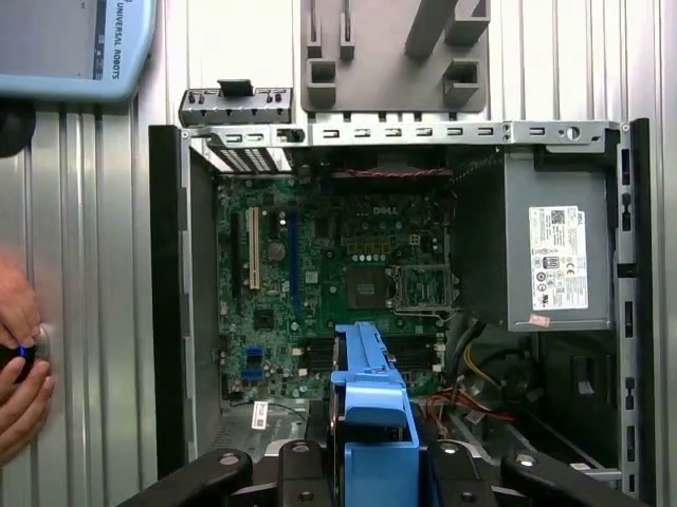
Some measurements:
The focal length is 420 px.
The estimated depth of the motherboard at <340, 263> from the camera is 45.2 cm.
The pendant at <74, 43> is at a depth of 43.3 cm.
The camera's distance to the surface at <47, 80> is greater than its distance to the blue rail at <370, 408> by 30.7 cm.
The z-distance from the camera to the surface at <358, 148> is 30.6 cm.
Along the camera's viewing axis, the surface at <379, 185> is 38.7 cm out.
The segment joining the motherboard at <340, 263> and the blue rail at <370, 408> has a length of 33.2 cm.
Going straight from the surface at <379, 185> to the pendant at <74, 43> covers 35.4 cm.
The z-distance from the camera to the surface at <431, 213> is 45.3 cm.
